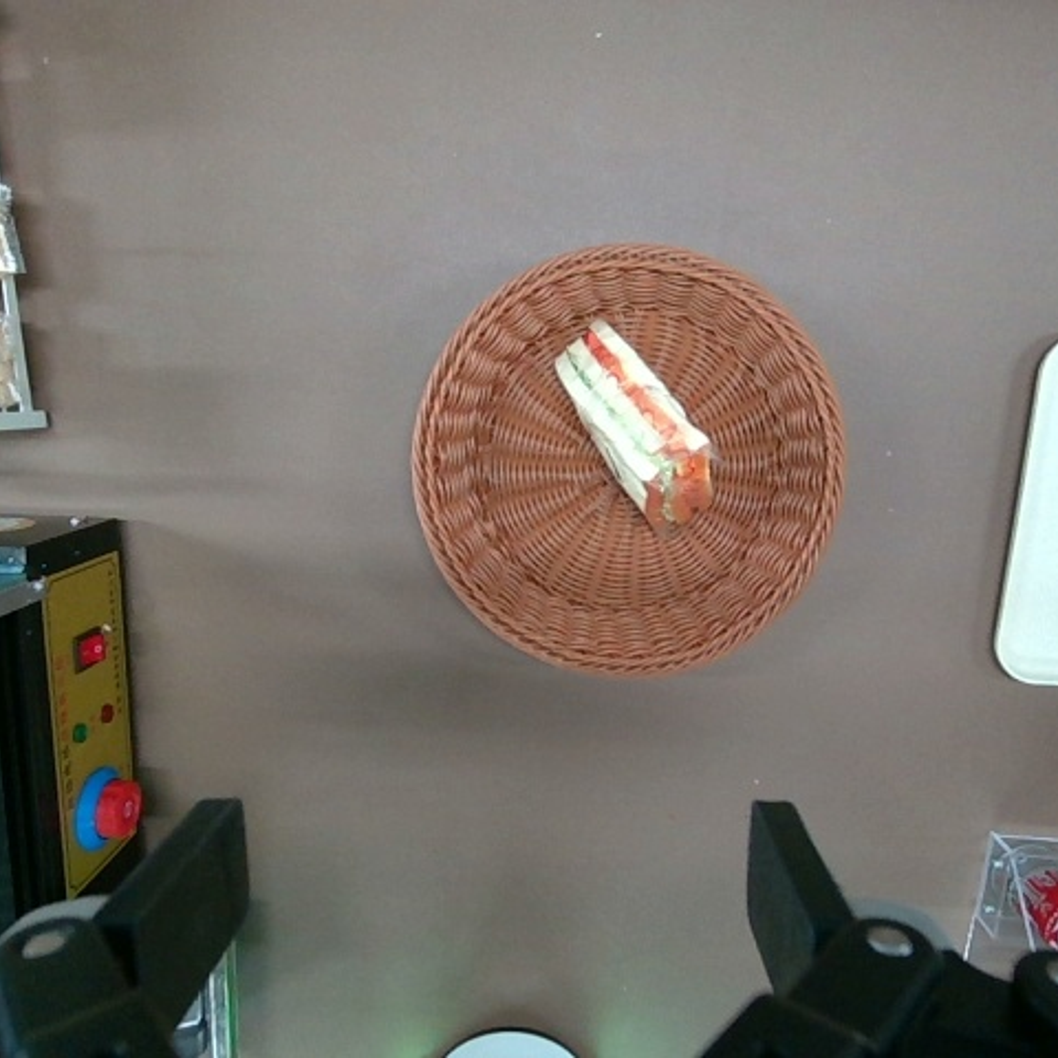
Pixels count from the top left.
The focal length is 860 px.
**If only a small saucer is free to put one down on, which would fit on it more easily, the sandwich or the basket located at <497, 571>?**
the sandwich

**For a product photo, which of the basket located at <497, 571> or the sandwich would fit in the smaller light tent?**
the sandwich

